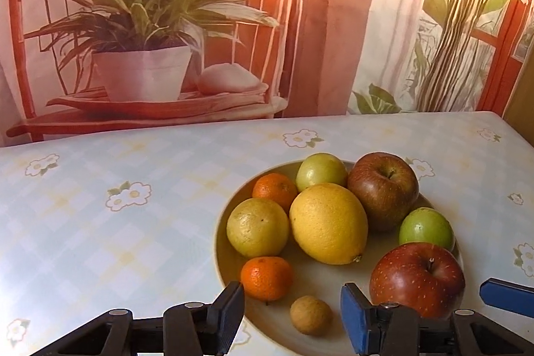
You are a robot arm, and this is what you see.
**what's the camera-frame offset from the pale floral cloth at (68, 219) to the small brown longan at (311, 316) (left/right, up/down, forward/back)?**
Right by 217 millimetres, down by 58 millimetres and back by 59 millimetres

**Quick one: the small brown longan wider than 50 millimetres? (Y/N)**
N

